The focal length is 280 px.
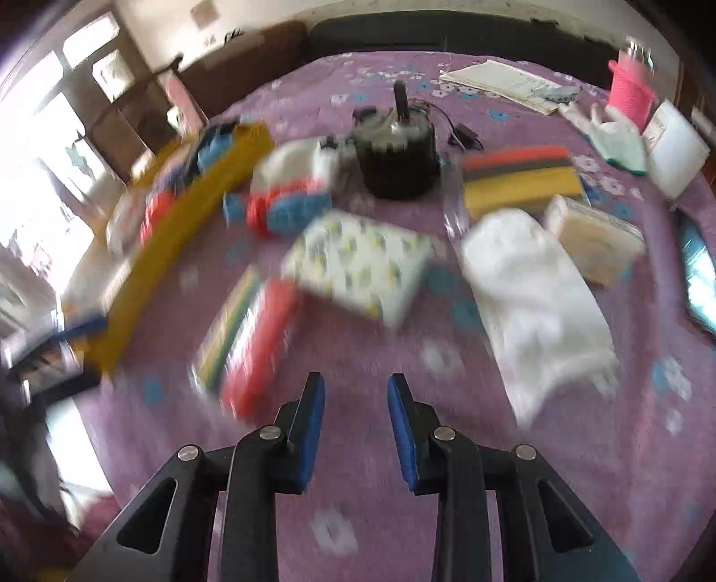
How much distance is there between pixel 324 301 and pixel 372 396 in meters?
0.066

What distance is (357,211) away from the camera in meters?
0.199

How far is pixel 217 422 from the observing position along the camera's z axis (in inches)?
5.81

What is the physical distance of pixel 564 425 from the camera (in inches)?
4.13

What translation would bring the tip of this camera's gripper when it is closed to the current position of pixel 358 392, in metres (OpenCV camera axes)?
(0.001, 0.008, 0.011)

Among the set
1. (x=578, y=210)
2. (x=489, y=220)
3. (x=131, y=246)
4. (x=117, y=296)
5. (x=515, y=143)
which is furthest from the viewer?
(x=131, y=246)

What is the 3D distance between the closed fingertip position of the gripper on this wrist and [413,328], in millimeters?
46

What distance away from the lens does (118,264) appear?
25.5 centimetres

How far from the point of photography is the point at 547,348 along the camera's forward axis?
10.6 centimetres

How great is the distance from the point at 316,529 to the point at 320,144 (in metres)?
0.276

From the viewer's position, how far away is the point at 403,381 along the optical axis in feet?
0.396

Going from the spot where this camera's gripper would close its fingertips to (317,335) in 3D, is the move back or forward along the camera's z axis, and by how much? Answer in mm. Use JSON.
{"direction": "forward", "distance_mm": 31}

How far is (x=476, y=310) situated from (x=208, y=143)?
12.71 inches

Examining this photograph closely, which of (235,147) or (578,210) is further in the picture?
(235,147)

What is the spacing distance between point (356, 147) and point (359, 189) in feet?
0.160

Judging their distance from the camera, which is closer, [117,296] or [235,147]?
[117,296]

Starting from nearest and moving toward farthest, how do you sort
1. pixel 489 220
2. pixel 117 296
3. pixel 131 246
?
pixel 489 220
pixel 117 296
pixel 131 246

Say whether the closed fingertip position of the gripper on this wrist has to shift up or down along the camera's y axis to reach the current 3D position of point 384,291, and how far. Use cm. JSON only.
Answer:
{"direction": "up", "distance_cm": 4.5}

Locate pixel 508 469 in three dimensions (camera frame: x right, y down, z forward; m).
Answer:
(0.050, 0.052, 0.067)

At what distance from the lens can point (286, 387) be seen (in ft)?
0.492

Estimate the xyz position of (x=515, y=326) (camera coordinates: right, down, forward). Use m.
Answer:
(0.081, 0.009, 0.120)

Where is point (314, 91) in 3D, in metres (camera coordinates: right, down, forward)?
(-0.067, -0.378, 0.364)

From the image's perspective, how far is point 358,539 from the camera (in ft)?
0.340

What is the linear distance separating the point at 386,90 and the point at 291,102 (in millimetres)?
164

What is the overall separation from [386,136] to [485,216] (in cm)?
8.3

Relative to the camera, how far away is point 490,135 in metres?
0.215
